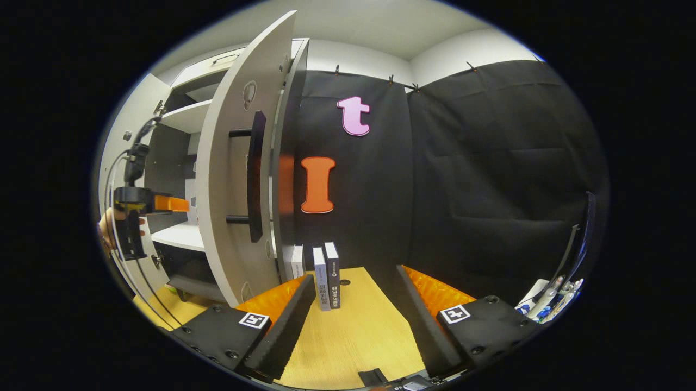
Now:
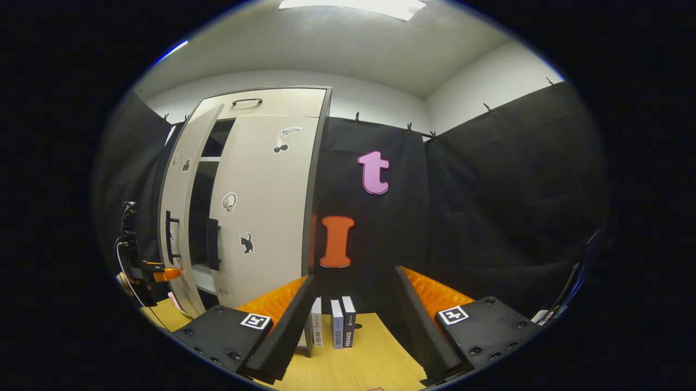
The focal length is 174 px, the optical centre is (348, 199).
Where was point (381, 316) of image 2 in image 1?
[370, 271]
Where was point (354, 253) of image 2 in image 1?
[336, 197]
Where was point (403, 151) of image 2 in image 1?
[384, 98]
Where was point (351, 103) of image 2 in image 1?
[333, 60]
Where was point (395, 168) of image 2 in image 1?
[376, 112]
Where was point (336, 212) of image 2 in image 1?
[316, 152]
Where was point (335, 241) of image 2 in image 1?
[315, 184]
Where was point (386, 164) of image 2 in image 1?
[366, 108]
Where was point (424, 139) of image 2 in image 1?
[406, 90]
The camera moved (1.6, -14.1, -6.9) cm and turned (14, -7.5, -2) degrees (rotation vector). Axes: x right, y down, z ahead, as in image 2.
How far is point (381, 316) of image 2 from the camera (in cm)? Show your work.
Same point in image 1: (370, 271)
Lens distortion: too large to triangulate
Estimated depth: about 96.5 cm
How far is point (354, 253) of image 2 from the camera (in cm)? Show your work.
Same point in image 1: (336, 197)
Lens distortion: too large to triangulate
Estimated depth: about 101.9 cm
